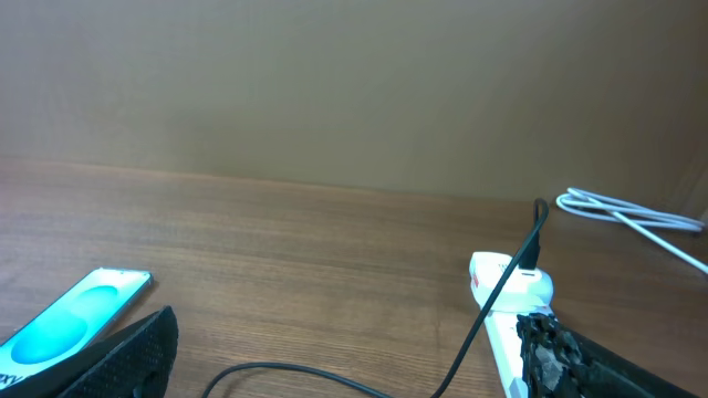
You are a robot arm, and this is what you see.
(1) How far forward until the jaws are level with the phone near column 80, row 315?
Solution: Roughly 7.1in.
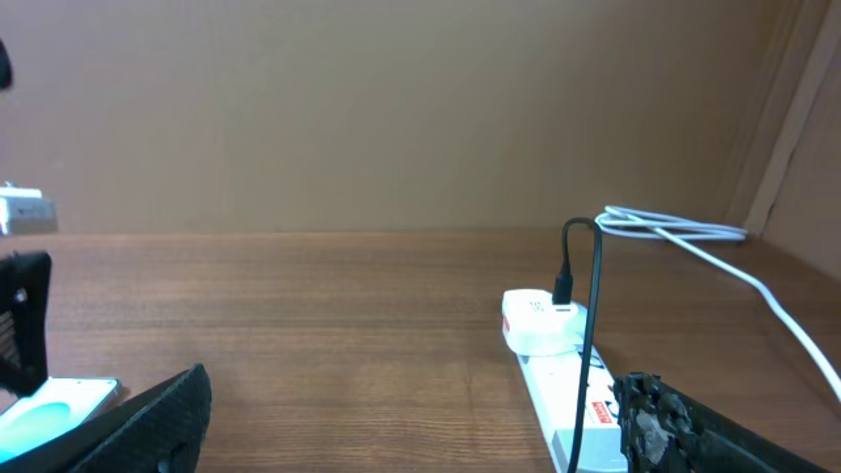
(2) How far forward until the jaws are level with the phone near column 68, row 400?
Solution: Roughly 6.8in.
